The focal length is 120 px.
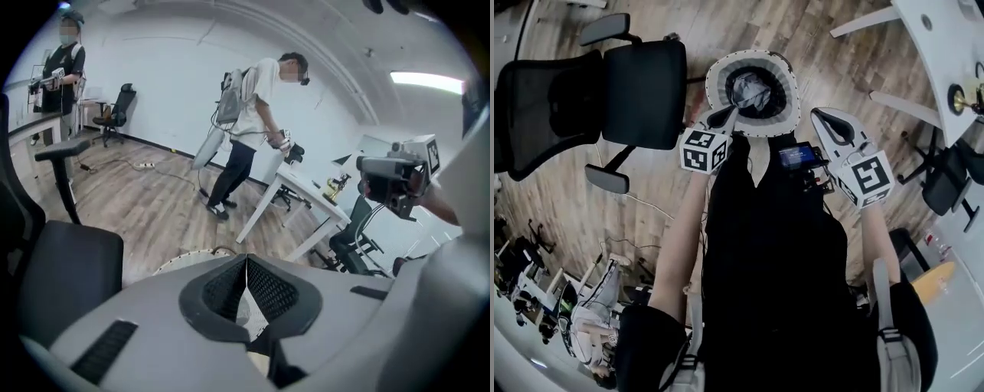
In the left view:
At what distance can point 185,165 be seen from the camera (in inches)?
72.44

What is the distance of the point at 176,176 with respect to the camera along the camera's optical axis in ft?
4.781

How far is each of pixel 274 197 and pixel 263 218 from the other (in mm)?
778

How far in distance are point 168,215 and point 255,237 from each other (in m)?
0.899

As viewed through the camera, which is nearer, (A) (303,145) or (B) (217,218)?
(B) (217,218)

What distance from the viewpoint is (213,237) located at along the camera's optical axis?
988 millimetres

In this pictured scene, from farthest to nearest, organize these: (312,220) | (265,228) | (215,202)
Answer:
(312,220) > (265,228) > (215,202)

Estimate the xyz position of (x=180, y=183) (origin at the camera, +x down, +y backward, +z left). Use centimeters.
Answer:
(-17.9, -139.4, 85.4)

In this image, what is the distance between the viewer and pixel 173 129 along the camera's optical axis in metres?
1.809

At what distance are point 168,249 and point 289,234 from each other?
4.834ft

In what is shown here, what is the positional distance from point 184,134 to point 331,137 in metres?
3.061

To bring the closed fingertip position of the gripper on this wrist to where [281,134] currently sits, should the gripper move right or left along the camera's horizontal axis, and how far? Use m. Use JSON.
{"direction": "right", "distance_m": 0.274}

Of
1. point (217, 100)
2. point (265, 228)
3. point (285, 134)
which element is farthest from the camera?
point (217, 100)

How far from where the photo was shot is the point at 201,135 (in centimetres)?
195.9

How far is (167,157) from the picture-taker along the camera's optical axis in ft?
5.767

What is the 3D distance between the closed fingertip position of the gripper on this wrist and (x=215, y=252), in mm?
424

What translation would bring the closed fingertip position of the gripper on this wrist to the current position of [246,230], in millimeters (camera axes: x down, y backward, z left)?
(241, -870, 2)

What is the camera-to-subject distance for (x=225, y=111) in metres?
0.678

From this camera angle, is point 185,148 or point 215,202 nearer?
point 215,202

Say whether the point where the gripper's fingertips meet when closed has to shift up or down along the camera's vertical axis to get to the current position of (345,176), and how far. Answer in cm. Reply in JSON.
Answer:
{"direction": "up", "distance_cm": 18.4}

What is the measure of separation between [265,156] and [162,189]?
1.947 metres

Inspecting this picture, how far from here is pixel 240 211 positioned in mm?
1486

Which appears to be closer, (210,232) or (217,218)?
(210,232)

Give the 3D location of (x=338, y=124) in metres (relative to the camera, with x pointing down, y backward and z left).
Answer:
(-1.599, -1.878, -2.051)

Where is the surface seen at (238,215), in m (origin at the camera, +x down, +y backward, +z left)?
(0.228, -1.397, 0.094)

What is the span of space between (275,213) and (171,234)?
4.904ft

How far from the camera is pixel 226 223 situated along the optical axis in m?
1.201
